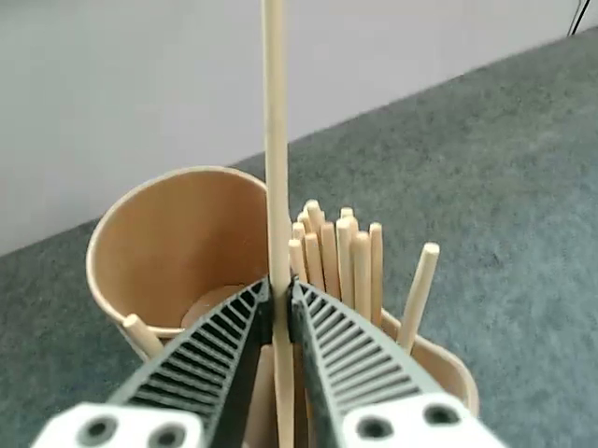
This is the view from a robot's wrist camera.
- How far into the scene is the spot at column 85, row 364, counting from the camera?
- 32.8 cm.
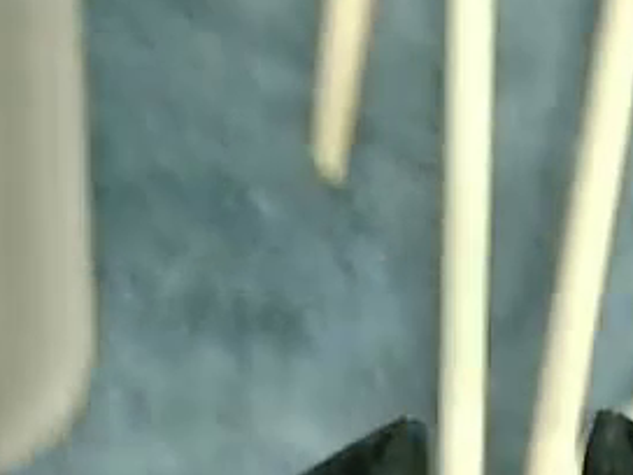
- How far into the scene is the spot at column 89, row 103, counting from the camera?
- 14.4 cm.
